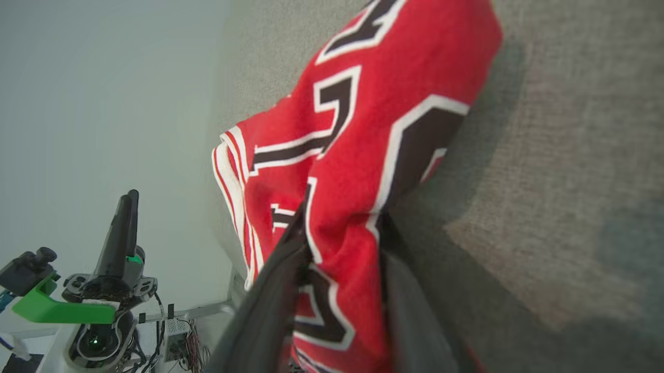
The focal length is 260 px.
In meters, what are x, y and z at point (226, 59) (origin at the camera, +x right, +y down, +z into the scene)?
(-0.164, -0.195, 0.395)

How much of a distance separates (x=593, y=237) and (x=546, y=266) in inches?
0.62

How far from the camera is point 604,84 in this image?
0.072 meters

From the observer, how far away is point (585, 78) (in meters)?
0.075

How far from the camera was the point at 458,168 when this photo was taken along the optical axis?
0.105 meters

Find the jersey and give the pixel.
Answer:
(343, 206)

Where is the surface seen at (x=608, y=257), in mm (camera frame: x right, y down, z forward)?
(79, 21, 70)

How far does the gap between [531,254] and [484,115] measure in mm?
52

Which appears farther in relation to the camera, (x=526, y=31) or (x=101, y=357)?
(x=101, y=357)

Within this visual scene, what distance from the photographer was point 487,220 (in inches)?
3.76

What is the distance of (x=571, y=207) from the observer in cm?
7.7

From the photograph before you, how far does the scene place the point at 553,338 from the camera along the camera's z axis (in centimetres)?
7.9

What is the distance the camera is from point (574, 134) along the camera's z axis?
77 mm

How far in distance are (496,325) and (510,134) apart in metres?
0.070

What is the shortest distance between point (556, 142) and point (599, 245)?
1.29 inches

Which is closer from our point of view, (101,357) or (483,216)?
(483,216)

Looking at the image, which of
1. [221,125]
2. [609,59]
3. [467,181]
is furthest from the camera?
[221,125]

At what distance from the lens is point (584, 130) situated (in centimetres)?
7.5
